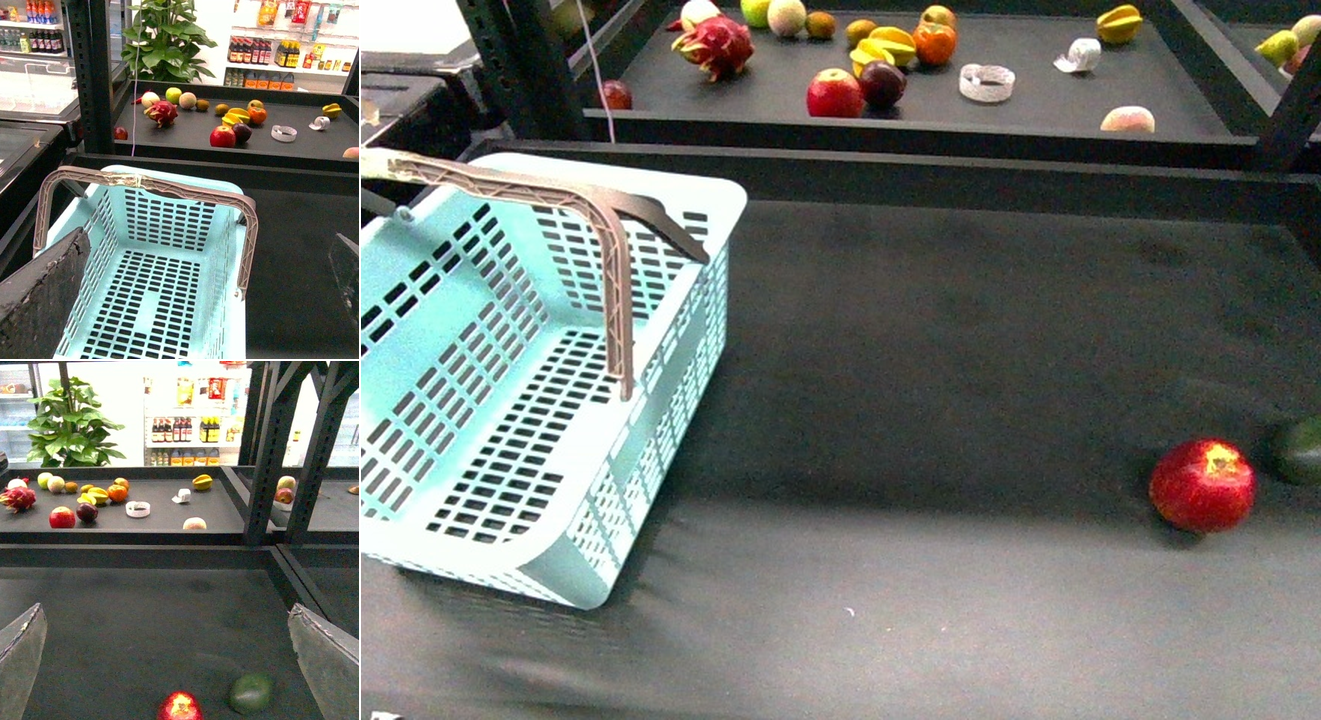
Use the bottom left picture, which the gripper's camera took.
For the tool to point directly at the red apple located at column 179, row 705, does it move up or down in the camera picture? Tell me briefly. Head down to aim at the red apple located at column 179, row 705.
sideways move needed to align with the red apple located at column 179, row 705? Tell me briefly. 5.6 cm to the right, approximately.
